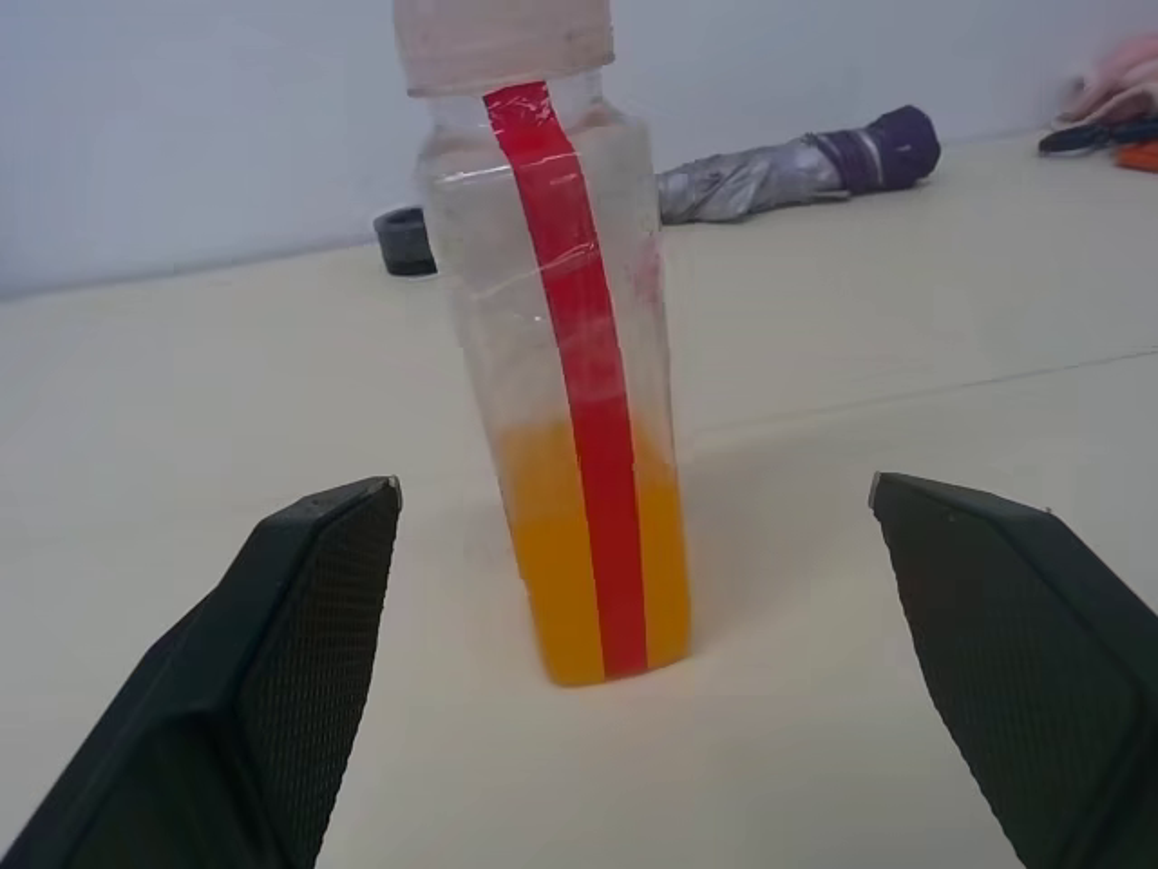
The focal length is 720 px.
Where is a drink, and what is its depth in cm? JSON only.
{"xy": [590, 572], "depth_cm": 17.1}
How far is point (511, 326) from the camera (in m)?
0.142
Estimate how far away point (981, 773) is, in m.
0.078
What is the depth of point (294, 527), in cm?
7.7
